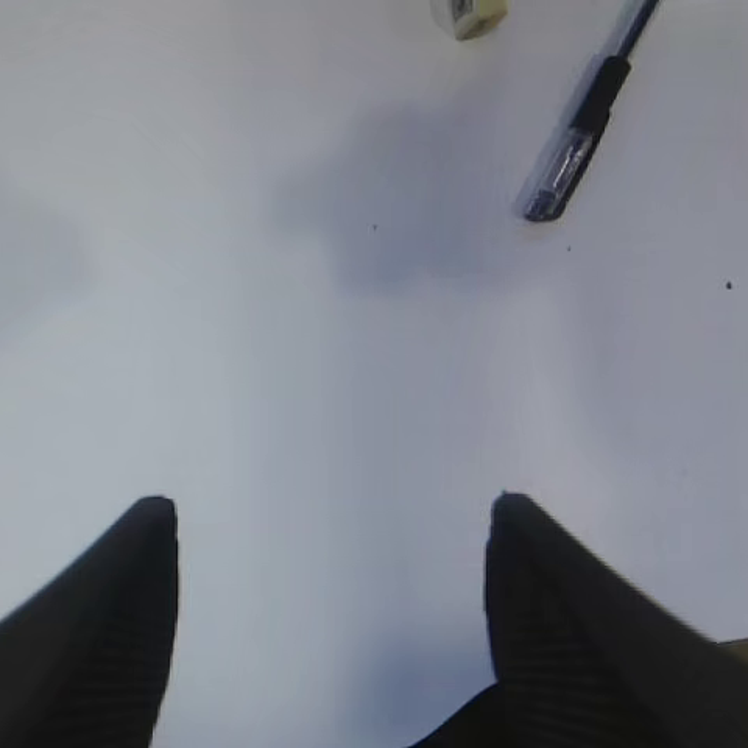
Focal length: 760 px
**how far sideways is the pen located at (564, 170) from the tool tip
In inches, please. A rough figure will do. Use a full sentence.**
The lateral offset of the pen located at (564, 170) from the gripper fingertips is 4 inches to the right.

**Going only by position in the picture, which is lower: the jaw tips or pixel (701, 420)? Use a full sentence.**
In the picture, the jaw tips appear lower than pixel (701, 420).

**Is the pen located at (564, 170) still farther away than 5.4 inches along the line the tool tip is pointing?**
Yes.

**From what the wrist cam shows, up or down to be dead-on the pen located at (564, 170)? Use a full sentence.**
From the wrist cam's viewpoint, getting the tool on the pen located at (564, 170) means going up.

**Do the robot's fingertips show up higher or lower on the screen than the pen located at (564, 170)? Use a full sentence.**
In the photo, the robot's fingertips appear lower than the pen located at (564, 170).

